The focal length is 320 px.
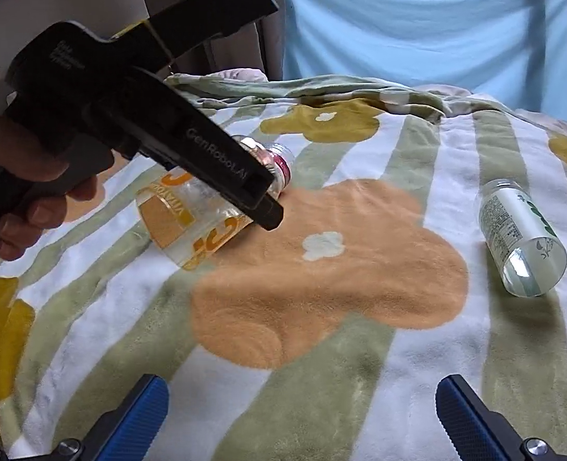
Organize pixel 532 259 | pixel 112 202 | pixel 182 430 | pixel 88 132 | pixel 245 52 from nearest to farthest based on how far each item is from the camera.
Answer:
pixel 88 132 → pixel 182 430 → pixel 532 259 → pixel 112 202 → pixel 245 52

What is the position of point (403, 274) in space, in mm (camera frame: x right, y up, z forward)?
(98, -34, 247)

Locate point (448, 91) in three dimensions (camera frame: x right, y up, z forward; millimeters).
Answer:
(436, 400, 736)

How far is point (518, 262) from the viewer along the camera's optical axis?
0.197m

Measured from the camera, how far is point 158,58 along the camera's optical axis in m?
0.105

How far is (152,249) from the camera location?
0.336 meters

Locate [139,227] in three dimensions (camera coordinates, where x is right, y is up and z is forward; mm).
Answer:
(-188, 10, 392)

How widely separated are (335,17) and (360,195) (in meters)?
0.972

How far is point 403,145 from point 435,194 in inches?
6.28

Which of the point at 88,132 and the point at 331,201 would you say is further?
the point at 331,201

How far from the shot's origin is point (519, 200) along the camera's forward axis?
22.3 cm

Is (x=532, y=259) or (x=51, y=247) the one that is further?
(x=51, y=247)

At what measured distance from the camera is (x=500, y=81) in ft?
2.711

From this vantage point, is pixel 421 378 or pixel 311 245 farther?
pixel 311 245

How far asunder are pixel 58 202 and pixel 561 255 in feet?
1.062

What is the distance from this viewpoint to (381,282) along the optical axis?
0.244 meters

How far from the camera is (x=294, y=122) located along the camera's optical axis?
62.2 cm

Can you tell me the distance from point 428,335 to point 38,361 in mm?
344

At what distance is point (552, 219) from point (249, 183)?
0.367m

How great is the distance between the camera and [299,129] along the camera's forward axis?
0.588 m

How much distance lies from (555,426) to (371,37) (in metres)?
1.193

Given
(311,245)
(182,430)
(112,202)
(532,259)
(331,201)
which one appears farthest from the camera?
(112,202)

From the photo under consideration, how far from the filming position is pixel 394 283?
241 mm
